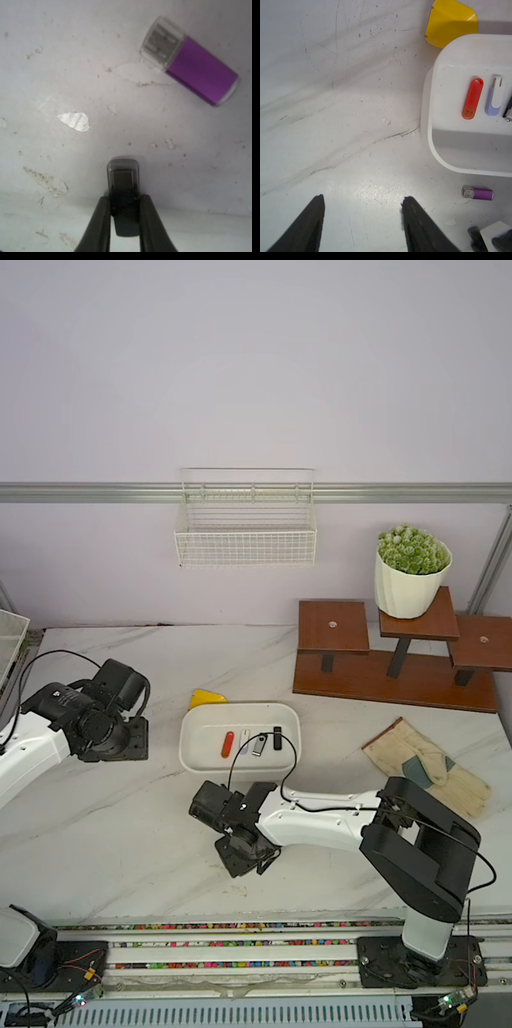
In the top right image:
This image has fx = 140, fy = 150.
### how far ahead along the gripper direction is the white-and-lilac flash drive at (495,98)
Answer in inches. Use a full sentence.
The gripper's remaining advance to be level with the white-and-lilac flash drive at (495,98) is 6.3 in.

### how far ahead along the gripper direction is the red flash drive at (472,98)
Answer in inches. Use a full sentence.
The gripper's remaining advance to be level with the red flash drive at (472,98) is 6.5 in.

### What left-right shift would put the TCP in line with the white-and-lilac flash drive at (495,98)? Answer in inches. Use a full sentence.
The off-center distance of the white-and-lilac flash drive at (495,98) from the gripper centerline is 8.3 in right.

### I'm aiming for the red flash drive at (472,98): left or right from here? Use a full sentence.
To grasp the red flash drive at (472,98), the jaws have to slide right.

